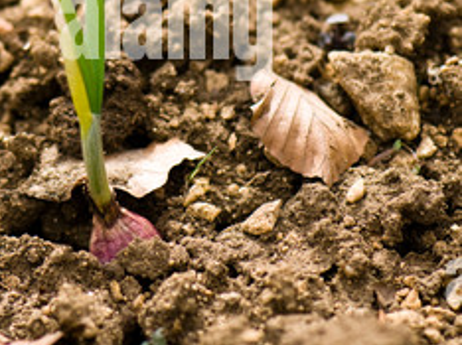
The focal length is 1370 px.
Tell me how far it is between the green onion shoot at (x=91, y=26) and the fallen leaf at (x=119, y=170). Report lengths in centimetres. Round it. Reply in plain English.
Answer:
About 5 centimetres, straight-line.
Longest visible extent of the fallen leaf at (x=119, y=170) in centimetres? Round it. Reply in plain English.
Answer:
Maybe 5 centimetres.
